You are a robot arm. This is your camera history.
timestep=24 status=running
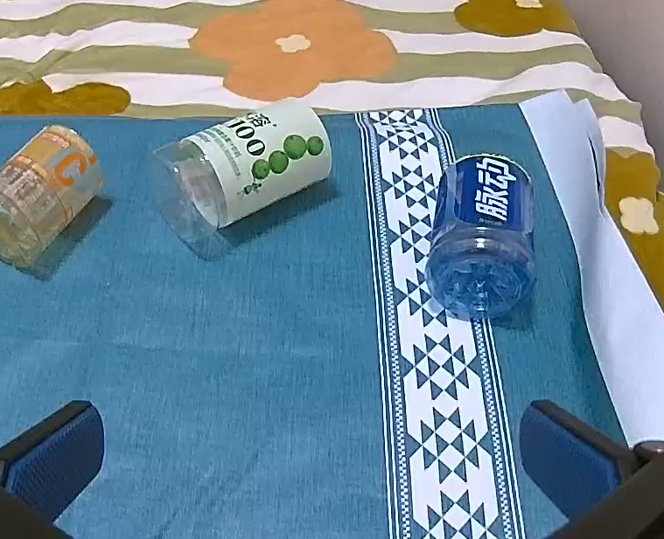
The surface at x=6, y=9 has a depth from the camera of 96.2 cm.
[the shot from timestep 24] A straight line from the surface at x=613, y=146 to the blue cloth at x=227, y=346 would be 54.2 cm long.
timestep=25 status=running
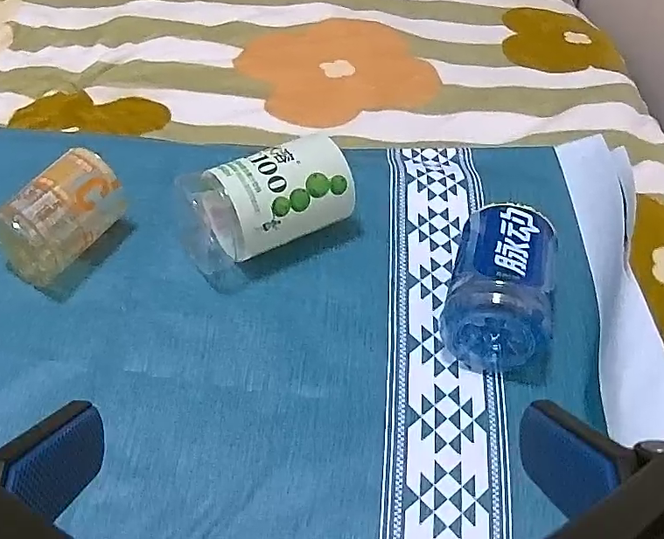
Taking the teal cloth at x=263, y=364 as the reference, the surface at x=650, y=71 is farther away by 72.8 cm.
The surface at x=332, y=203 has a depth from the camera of 41.7 cm.
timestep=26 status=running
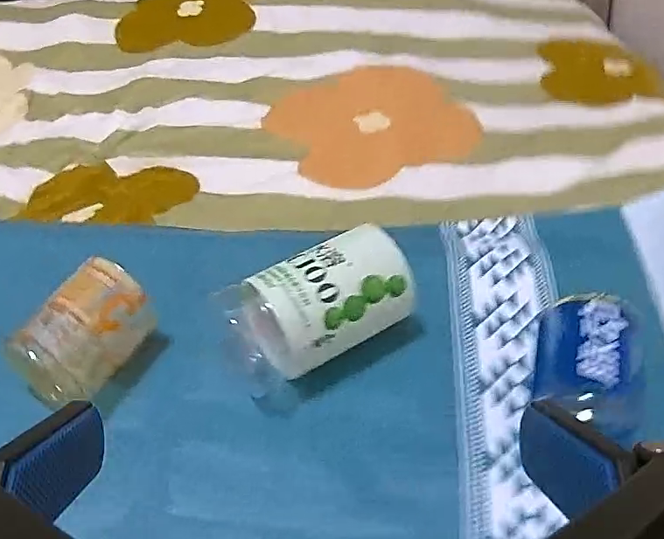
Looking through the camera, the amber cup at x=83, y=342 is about 33.8 cm away.
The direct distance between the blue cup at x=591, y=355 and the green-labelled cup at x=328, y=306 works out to 14.0 cm.
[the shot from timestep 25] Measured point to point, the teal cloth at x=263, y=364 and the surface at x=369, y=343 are 6.6 cm apart.
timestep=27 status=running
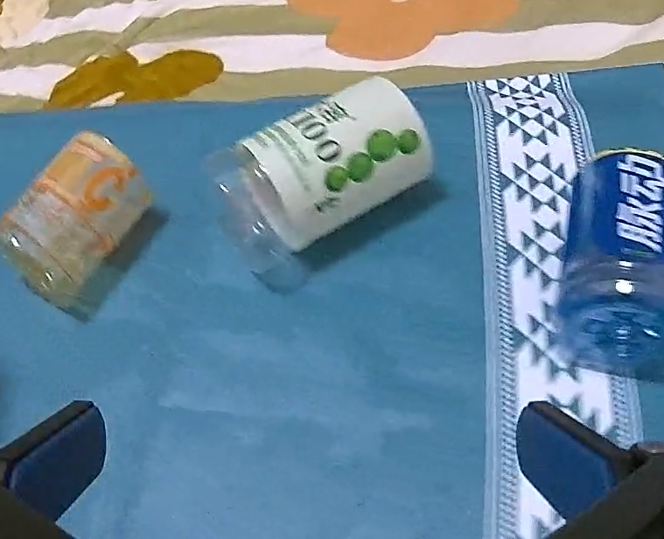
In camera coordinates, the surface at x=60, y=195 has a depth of 31.3 cm.
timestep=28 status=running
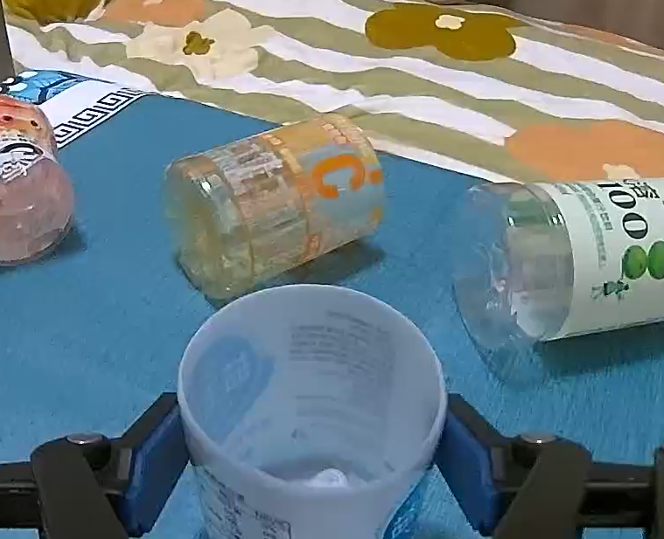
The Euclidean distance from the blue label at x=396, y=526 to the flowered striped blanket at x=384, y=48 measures 97.0 cm.
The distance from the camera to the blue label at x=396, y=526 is 12.3 cm.
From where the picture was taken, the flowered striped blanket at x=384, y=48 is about 100.1 cm away.
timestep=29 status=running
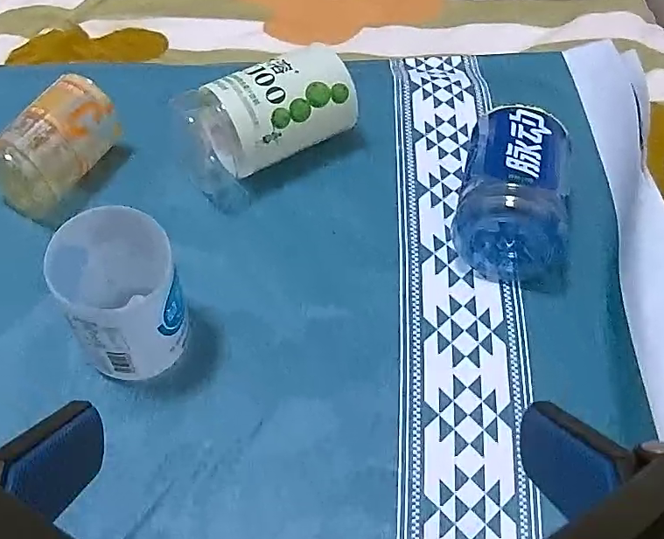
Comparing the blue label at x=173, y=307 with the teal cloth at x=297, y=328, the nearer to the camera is the blue label.
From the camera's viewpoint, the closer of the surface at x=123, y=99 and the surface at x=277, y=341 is the surface at x=277, y=341.
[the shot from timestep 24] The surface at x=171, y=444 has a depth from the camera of 32.9 cm.
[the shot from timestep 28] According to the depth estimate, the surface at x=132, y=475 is 9.7 cm from the camera.
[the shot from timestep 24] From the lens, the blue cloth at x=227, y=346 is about 37.2 cm away.
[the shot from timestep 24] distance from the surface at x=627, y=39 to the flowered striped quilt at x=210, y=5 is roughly 73.7 cm
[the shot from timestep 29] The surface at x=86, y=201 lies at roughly 39.8 cm from the camera.
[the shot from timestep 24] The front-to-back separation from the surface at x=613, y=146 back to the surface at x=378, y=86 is 14.7 cm.
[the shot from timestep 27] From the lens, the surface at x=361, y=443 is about 28.4 cm away.
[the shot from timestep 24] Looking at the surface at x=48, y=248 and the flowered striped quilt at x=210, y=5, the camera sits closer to the surface at x=48, y=248.
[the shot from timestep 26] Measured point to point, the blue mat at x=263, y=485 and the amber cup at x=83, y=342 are 12.5 cm apart.
